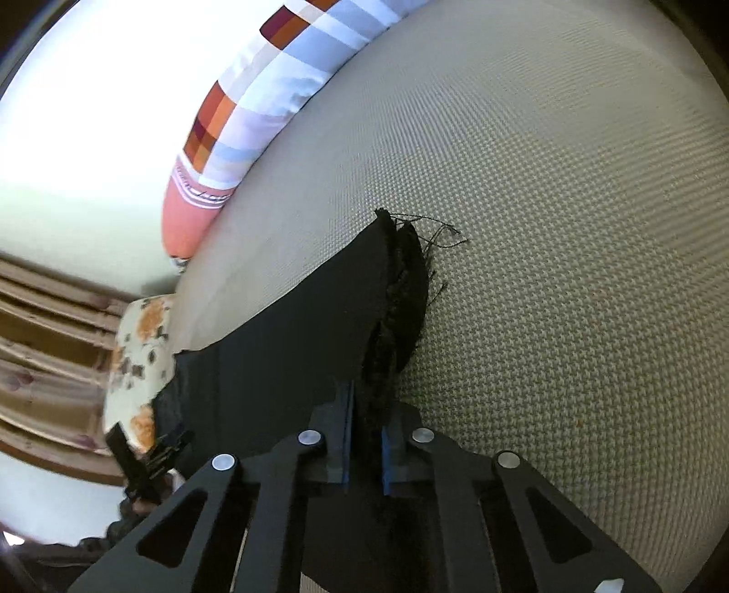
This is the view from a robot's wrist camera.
The picture puts the point at column 558, row 422 at a depth of 0.071 m.
The camera sees the point at column 220, row 280 at a depth of 0.389 m.
Along the camera's viewing axis, the point at column 219, row 256 is 0.431 m out.
The z-distance from the camera to the point at column 151, row 429 is 0.666 m.
